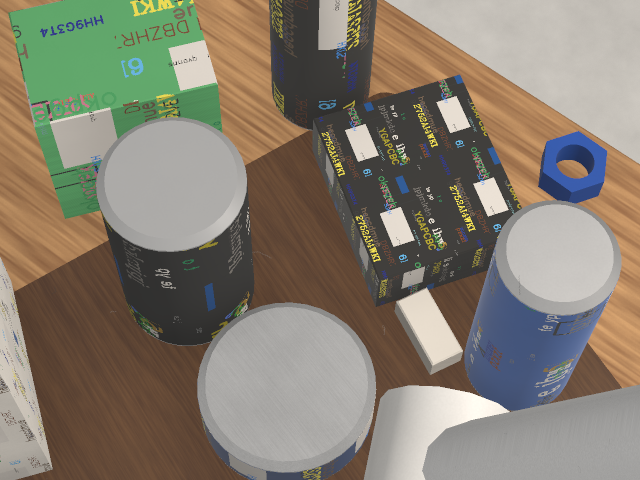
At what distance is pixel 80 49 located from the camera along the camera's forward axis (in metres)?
0.684

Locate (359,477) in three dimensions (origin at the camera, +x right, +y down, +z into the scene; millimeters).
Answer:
(19, 115, 698)

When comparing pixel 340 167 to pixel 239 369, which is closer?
pixel 239 369

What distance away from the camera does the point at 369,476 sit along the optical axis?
535mm

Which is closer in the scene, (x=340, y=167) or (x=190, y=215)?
(x=190, y=215)

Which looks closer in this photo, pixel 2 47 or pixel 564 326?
pixel 564 326

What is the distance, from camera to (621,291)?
742 millimetres

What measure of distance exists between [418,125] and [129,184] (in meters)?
0.179

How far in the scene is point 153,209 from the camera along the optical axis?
0.622 m

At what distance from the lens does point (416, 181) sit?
72.8cm

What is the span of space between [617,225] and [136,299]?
0.841 ft

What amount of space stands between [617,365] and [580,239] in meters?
0.141

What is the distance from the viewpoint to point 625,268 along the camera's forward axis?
0.748 metres

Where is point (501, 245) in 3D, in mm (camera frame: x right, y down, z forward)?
(76, 2, 606)

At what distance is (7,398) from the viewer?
0.599 m

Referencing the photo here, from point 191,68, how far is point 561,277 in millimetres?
205

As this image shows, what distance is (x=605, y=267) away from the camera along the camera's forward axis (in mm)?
600
